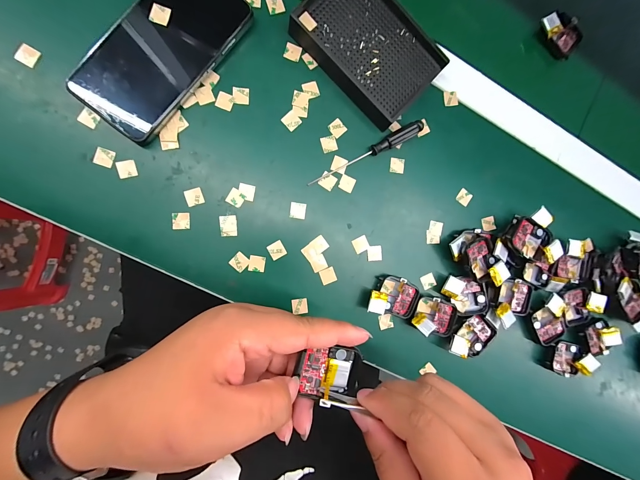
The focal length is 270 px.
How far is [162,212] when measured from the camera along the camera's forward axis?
25.6 cm

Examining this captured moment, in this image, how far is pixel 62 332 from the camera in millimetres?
894

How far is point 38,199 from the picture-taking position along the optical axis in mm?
239

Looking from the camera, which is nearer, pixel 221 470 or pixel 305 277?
pixel 221 470

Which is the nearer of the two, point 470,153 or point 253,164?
point 253,164

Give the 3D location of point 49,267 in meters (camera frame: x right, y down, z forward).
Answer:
(-0.760, 0.077, 0.767)

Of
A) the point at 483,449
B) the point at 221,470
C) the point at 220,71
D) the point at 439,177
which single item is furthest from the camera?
the point at 439,177

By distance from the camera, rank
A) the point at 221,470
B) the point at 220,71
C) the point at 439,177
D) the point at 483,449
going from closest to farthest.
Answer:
the point at 483,449 → the point at 221,470 → the point at 220,71 → the point at 439,177

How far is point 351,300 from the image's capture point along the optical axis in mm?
289

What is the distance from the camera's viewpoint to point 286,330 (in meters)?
0.157

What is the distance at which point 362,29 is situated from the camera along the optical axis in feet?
0.880

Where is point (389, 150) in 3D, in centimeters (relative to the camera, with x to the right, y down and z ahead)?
(7.3, -9.4, 28.9)

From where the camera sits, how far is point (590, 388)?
33.8cm

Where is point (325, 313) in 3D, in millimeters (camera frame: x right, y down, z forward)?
(5, 76, 284)

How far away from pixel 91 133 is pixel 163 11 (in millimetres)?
124

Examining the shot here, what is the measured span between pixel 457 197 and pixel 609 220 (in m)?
0.207

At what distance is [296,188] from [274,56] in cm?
13.0

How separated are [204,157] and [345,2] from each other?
0.664 feet

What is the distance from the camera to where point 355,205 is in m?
0.286

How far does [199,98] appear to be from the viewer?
0.847ft

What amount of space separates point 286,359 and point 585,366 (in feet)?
1.168

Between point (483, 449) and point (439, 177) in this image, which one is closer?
point (483, 449)

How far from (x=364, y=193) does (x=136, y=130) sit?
22.0 cm
